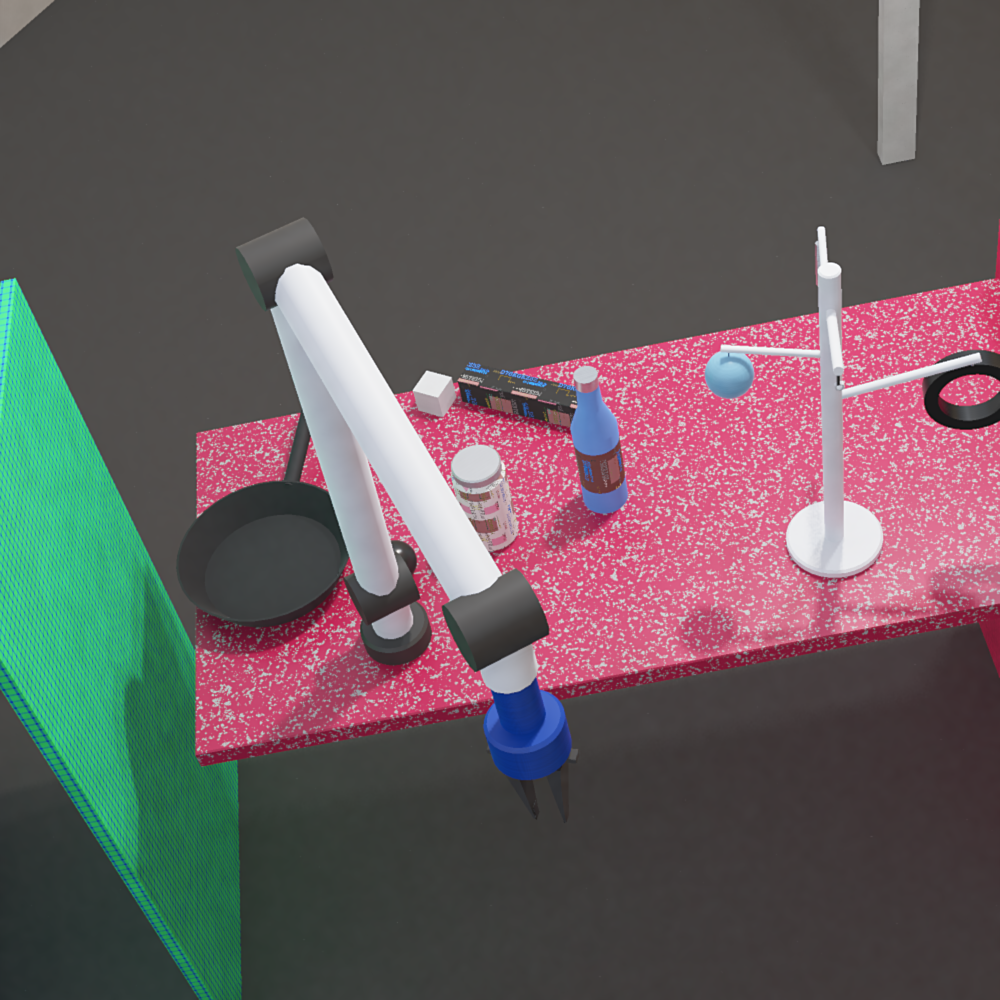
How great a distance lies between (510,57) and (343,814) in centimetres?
215.0

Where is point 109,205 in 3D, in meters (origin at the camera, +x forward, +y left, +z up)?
(4.222, 0.937, 0.707)

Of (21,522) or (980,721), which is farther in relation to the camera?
(980,721)

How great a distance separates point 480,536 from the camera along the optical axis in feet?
7.509

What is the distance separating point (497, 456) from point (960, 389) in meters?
0.648

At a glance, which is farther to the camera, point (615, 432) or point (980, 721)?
point (980, 721)

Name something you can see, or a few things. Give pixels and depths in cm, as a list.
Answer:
- bottle [597, 446]: 223.0 cm
- box [518, 394]: 243.6 cm

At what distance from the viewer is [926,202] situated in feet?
12.404

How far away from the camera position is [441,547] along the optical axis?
1556 millimetres

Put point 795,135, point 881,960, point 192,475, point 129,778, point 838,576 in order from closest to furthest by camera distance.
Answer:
point 838,576 < point 129,778 < point 881,960 < point 192,475 < point 795,135

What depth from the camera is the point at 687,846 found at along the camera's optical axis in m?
2.857

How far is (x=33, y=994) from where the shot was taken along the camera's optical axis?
286.5 centimetres

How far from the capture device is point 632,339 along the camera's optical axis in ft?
11.959

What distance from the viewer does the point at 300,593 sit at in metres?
2.314

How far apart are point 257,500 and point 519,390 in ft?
1.284

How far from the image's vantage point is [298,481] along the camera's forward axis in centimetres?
239.0

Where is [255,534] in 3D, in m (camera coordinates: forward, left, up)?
(2.395, 0.333, -0.047)

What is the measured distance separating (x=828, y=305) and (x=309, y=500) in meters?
0.806
